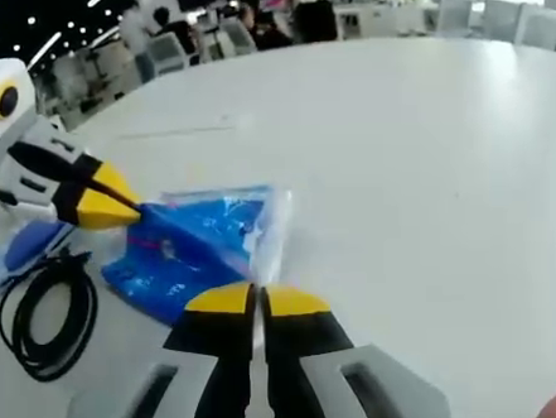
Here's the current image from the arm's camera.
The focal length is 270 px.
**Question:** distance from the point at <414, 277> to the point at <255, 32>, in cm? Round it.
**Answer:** 253 centimeters.

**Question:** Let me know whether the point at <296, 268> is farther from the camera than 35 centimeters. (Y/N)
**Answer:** N.

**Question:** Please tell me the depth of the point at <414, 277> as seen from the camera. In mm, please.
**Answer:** 135 millimeters.

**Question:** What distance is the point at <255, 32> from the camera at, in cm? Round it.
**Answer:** 205 centimeters.

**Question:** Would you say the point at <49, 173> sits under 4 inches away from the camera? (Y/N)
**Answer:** N.

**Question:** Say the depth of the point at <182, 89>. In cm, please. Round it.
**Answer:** 65 centimeters.

